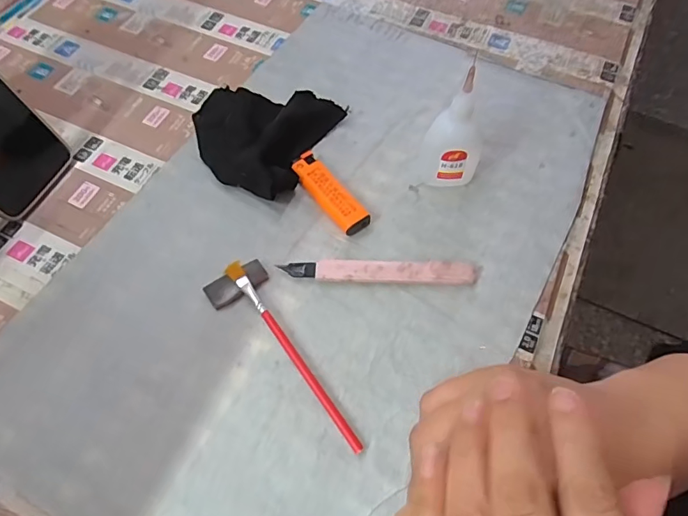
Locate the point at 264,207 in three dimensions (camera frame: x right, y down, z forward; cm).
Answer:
(-6.2, -4.0, 37.5)

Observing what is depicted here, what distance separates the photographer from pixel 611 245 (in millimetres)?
1170

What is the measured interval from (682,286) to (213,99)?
3.824 feet

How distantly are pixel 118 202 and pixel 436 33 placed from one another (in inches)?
13.41

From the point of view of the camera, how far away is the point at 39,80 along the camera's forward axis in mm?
448

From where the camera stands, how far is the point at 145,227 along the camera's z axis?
36.4 centimetres

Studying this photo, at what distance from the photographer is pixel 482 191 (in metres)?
0.38

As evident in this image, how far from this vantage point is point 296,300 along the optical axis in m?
0.34

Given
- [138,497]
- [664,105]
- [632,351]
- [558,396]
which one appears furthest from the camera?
[664,105]

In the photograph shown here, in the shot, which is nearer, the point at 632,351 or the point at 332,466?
the point at 332,466

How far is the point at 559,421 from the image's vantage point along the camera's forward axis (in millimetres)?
169

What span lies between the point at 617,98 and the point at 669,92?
121.4 cm

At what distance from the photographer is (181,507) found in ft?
0.89

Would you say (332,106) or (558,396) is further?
(332,106)

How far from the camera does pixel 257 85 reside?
43.8 cm

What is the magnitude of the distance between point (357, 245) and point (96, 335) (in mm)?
191

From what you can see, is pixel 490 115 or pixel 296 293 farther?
pixel 490 115

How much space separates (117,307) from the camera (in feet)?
1.09

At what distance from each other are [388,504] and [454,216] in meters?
0.21

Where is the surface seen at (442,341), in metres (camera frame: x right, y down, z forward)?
(0.066, 0.056, 0.319)

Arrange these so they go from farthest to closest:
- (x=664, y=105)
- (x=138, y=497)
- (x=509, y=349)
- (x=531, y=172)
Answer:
1. (x=664, y=105)
2. (x=531, y=172)
3. (x=509, y=349)
4. (x=138, y=497)

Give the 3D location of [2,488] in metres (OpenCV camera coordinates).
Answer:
(-0.200, 0.135, 0.278)

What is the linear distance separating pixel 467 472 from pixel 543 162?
0.30m
